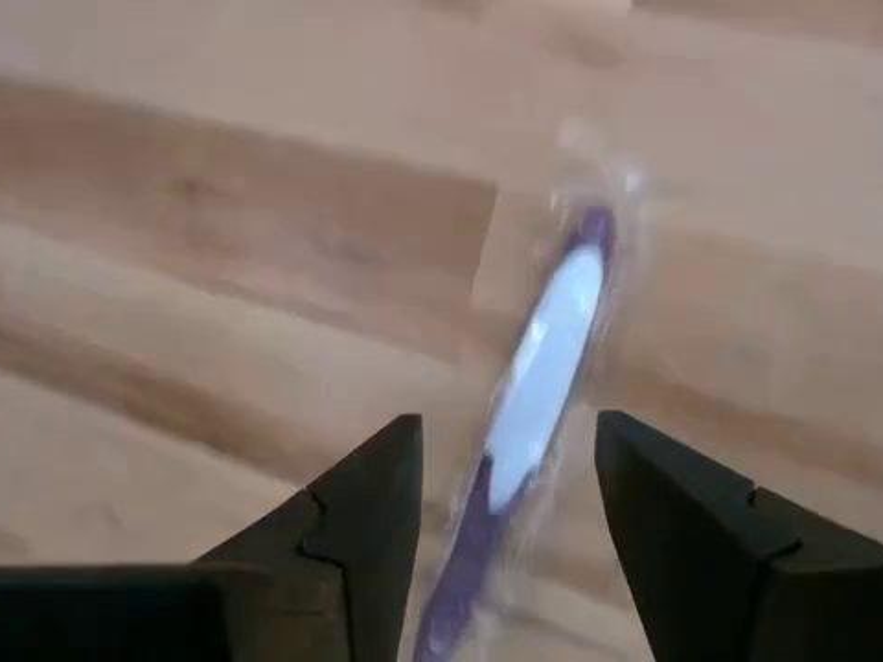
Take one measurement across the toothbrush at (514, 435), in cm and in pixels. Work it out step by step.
Actual span ≈ 1.4 cm
Opposite edges: (490, 426), (547, 447)
Apparent span = √((547 - 490)² + (447 - 426)²) = 61 px
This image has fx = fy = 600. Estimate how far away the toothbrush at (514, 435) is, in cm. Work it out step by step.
Depth = focal length · actual span / apparent span = 600 · 1.4 / 61 = 13.8 cm
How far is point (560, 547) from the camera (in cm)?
13.8
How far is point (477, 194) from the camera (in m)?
0.140
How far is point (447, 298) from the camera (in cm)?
14.3
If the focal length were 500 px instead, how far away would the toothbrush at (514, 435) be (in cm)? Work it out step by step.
Depth = focal length · actual span / apparent span = 500 · 1.4 / 61 = 11.5 cm
